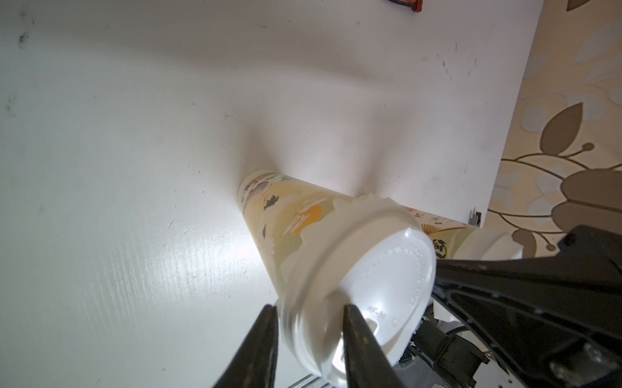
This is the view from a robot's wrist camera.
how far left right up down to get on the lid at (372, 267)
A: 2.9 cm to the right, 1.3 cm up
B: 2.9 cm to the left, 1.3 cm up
A

